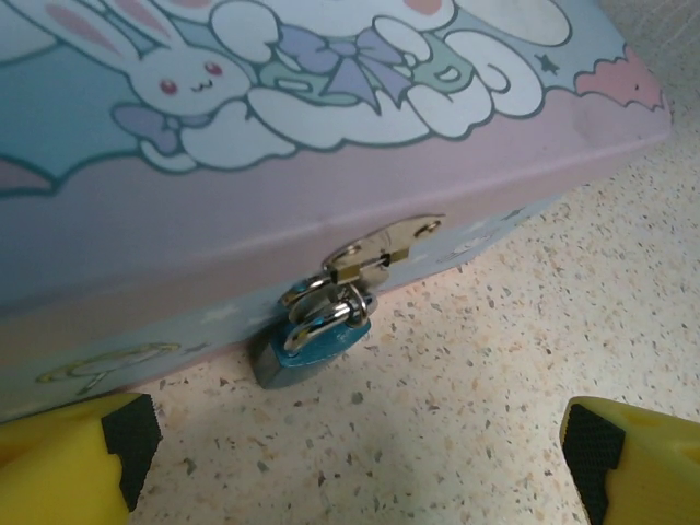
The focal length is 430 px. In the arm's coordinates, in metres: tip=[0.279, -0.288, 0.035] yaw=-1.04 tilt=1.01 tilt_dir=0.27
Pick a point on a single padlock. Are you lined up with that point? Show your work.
Single padlock: pixel (312, 345)
Where the gripper would land if lowered straight down: (321, 430)
Error right in the image ≈ -0.011 m
Error up in the image ≈ 0.015 m
Image right, in the arm's axes = (cos(yaw), sin(yaw)) = (cos(-1.04), sin(-1.04)) = (0.506, -0.862)
Image up, in the arm's axes = (-sin(yaw), cos(yaw)) = (0.862, 0.506)
Move = error right · image right + error up · image up = -0.011 · (0.506, -0.862) + 0.015 · (0.862, 0.506) = (0.007, 0.017) m
New position = tip + move = (0.279, -0.288) + (0.007, 0.017) = (0.286, -0.271) m
Distance to move = √(0.007² + 0.017²) = 0.018 m
Lined up (within 0.02 m)? 0.018 < 0.02, so yes
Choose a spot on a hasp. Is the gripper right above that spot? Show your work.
Hasp: pixel (377, 254)
Where the gripper would land if lowered straight down: (321, 430)
Error right in the image ≈ -0.010 m (measured in the arm's xy plane; from this camera angle, the point appears right of the landing spot)
Error up in the image ≈ 0.021 m
Image right, in the arm's axes = (cos(yaw), sin(yaw)) = (cos(-1.04), sin(-1.04)) = (0.506, -0.862)
Image up, in the arm's axes = (-sin(yaw), cos(yaw)) = (0.862, 0.506)
Move = error right · image right + error up · image up = -0.010 · (0.506, -0.862) + 0.021 · (0.862, 0.506) = (0.013, 0.019) m
New position = tip + move = (0.279, -0.288) + (0.013, 0.019) = (0.292, -0.269) m
Distance to move = √(0.013² + 0.019²) = 0.023 m
Lined up (within 0.02 m)? 0.023 ≥ 0.02, so no
